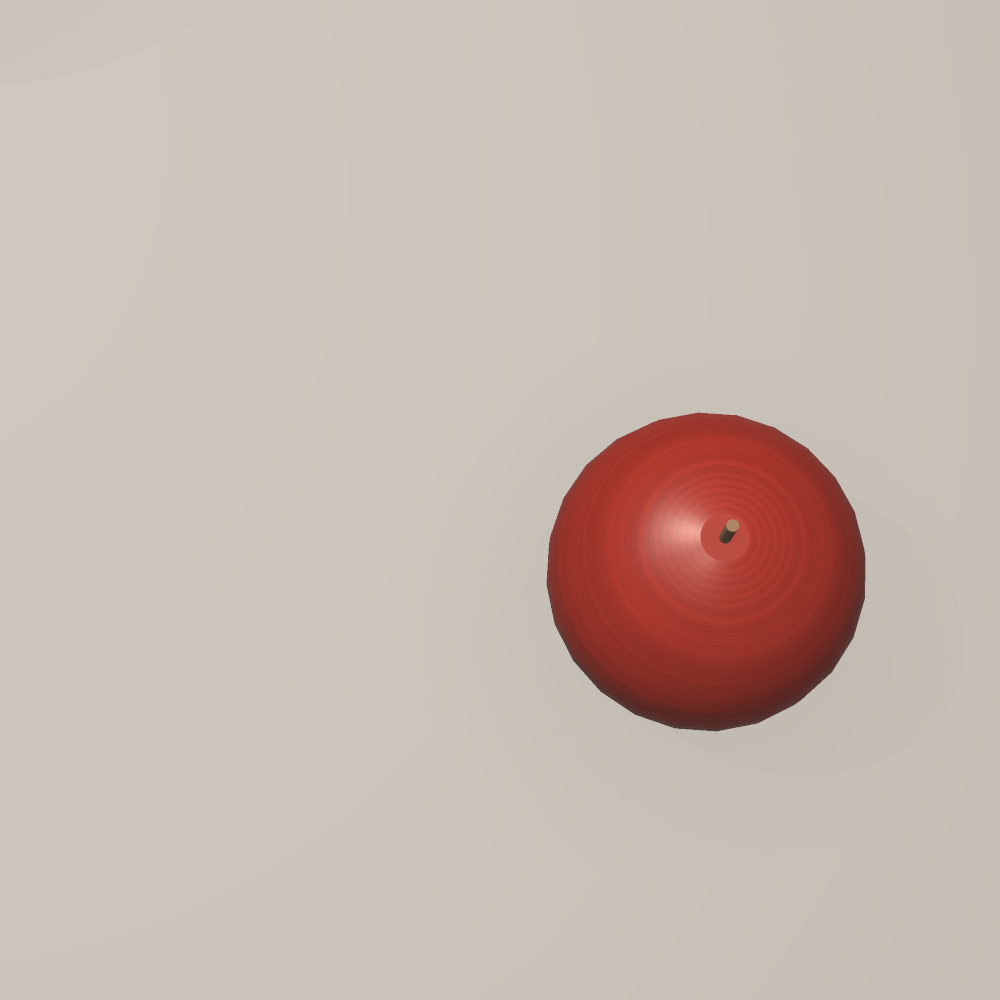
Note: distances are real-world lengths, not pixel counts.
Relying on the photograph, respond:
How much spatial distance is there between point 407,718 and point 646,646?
0.246 ft

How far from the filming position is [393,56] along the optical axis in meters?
0.425

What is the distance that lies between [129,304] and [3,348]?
33 mm

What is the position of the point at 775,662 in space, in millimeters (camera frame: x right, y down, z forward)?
(56, 33, 331)

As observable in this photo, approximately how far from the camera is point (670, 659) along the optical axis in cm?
33.0

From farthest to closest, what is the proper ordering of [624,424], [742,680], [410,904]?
[624,424]
[410,904]
[742,680]

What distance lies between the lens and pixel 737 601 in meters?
0.326

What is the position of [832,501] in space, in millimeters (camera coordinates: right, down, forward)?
(69, 0, 340)

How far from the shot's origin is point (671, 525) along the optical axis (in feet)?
1.080

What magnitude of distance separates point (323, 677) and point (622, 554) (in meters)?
0.090

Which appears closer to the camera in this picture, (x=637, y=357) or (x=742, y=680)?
(x=742, y=680)

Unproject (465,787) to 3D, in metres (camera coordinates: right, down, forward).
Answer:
(-0.008, 0.067, 0.378)

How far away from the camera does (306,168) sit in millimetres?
417

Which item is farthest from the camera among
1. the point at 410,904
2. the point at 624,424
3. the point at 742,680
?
the point at 624,424

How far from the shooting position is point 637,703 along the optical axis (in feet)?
1.129

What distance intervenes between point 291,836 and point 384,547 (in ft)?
0.233

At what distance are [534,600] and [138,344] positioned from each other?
117mm

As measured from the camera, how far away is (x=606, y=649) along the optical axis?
0.338m

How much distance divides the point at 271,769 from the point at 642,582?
106mm

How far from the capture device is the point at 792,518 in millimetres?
331

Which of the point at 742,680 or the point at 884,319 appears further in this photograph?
the point at 884,319

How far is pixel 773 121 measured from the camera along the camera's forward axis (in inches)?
16.59
